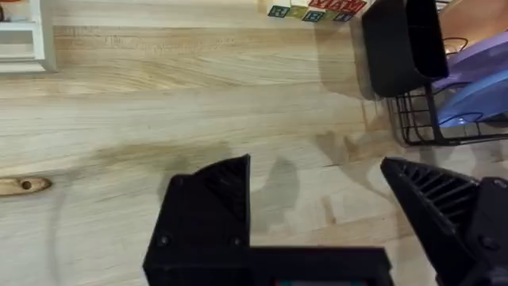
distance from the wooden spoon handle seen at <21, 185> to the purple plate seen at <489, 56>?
65.0 cm
